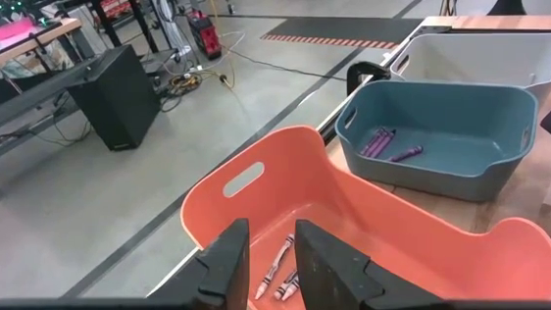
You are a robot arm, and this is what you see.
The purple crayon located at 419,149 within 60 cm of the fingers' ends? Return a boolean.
true
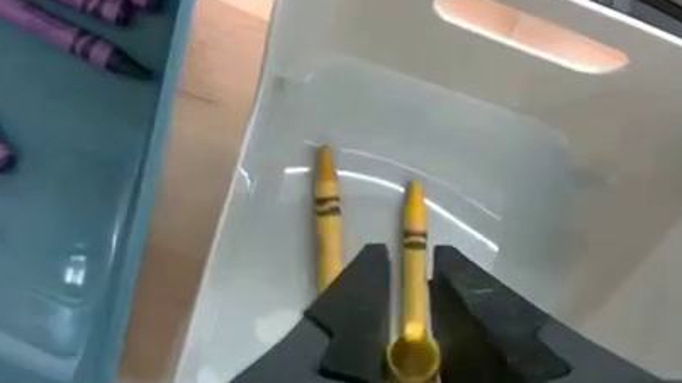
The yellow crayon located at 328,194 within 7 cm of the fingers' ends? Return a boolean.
false
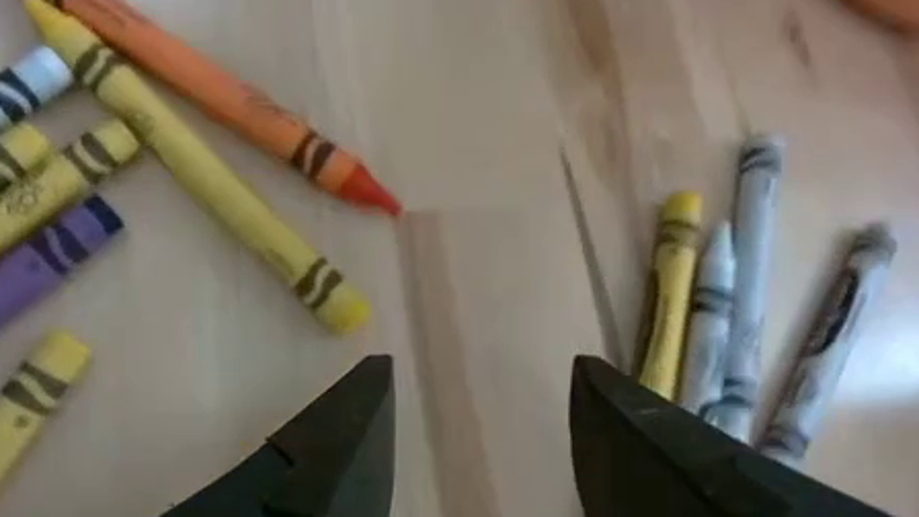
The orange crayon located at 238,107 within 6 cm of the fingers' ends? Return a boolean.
false
